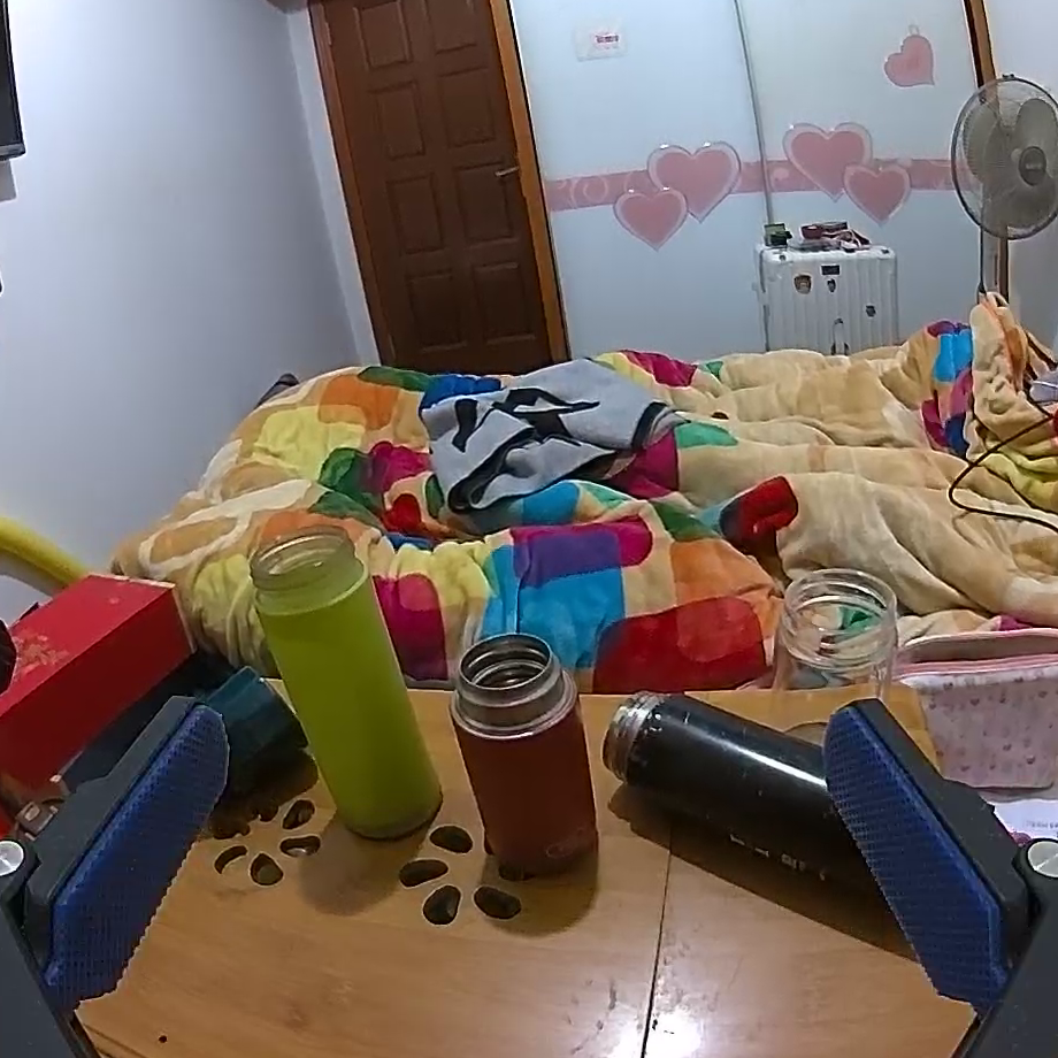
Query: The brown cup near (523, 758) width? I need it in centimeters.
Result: 5.9 centimeters, roughly.
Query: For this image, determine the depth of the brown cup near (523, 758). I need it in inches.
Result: About 12.1 inches from the camera.
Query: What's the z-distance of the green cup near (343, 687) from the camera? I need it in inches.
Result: 13.4 inches or so.
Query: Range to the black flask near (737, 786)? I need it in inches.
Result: 12.5 inches, roughly.
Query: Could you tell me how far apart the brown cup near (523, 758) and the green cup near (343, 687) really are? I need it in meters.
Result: It's about 0.099 meters.
